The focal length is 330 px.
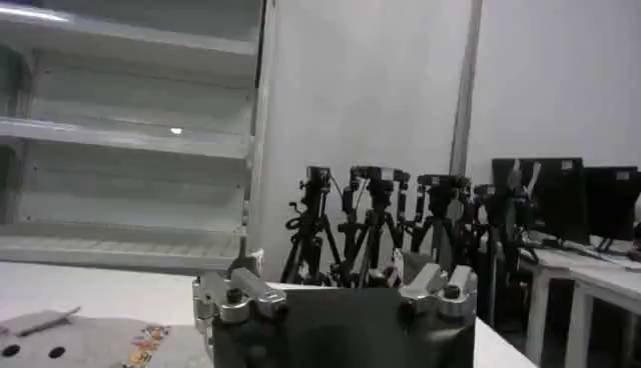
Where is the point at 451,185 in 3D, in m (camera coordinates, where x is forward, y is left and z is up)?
(1.313, -0.502, 0.019)

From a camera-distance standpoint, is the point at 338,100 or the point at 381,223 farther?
the point at 338,100

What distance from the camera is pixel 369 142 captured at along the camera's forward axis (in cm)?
177.1

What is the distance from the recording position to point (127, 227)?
1355 mm

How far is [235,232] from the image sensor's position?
1428mm

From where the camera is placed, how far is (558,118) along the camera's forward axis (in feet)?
6.33

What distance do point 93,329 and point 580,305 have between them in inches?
53.63

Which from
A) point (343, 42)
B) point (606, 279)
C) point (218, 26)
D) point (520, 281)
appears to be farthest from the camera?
point (343, 42)

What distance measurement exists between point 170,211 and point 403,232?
3.279 feet

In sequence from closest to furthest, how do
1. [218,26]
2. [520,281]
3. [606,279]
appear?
[606,279], [520,281], [218,26]

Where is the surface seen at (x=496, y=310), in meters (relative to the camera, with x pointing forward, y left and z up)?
(1.291, -0.673, -0.471)

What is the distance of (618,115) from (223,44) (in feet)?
7.51

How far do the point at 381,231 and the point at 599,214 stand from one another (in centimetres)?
103.6

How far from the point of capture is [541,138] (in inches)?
75.67

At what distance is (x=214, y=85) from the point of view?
57.13 inches

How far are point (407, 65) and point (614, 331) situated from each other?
5.890 ft

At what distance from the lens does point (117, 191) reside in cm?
136.5

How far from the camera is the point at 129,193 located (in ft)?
4.51

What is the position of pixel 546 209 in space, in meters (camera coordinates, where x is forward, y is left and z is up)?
(1.489, -1.004, -0.086)

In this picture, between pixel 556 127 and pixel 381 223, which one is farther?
pixel 556 127

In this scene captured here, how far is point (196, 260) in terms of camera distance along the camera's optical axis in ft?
3.44

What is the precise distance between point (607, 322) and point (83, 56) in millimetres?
2828

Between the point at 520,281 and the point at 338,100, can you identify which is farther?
the point at 338,100
